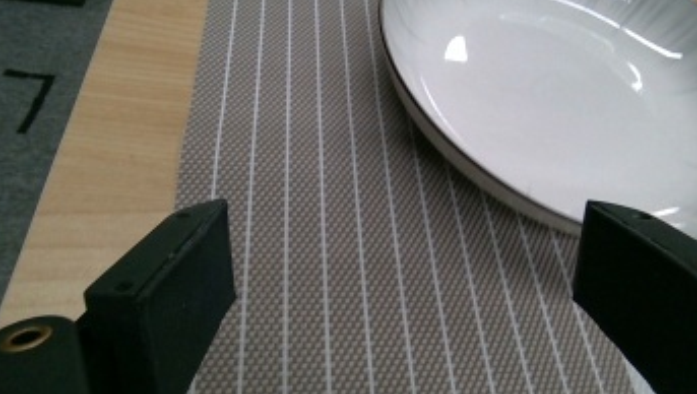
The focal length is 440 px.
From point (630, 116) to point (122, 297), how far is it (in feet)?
0.769

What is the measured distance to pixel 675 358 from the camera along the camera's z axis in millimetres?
66

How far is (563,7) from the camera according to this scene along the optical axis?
0.785ft

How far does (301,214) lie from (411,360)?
0.062 meters

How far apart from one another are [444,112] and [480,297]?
0.269 ft

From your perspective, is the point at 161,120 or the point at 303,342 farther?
the point at 161,120

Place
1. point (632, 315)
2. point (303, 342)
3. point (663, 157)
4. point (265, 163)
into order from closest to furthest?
point (632, 315) → point (303, 342) → point (265, 163) → point (663, 157)

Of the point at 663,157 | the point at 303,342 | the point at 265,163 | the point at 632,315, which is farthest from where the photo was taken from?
the point at 663,157

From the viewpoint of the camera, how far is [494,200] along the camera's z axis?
0.173 metres

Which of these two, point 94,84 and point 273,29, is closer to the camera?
point 94,84

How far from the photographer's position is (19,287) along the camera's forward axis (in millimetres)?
133

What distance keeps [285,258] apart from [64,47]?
3.750 ft

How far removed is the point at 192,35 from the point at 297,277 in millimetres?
120

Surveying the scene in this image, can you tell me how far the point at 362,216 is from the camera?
0.161m

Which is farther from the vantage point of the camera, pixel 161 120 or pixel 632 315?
pixel 161 120

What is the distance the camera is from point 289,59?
0.196 meters

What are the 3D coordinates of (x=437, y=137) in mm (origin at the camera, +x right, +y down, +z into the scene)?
(31, -21, 153)

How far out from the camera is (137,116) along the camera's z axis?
0.556 ft

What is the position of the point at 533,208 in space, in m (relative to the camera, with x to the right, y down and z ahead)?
(0.059, 0.004, 0.139)

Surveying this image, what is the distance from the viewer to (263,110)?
18.0 cm

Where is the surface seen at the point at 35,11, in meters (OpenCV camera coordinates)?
(-0.745, -0.443, 1.076)

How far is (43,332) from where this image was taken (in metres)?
0.063

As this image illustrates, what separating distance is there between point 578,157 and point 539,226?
46 mm
